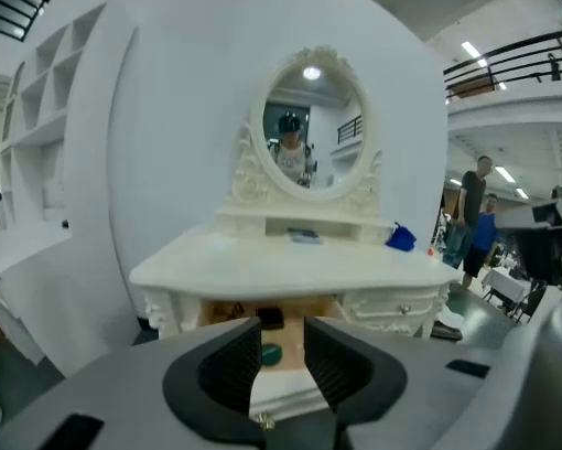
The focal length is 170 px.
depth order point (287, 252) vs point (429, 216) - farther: Point (429, 216).
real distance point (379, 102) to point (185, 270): 1019 mm.
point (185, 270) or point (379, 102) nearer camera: Point (185, 270).
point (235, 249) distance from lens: 472 mm.
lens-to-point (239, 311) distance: 388 mm.
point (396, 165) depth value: 713 mm.
